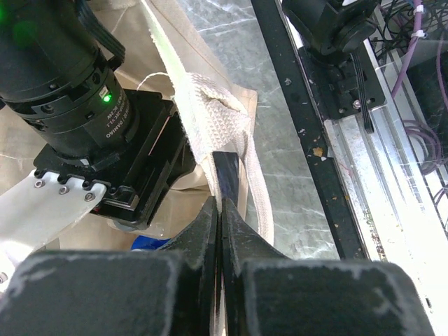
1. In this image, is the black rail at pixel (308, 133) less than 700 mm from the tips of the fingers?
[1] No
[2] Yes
[2]
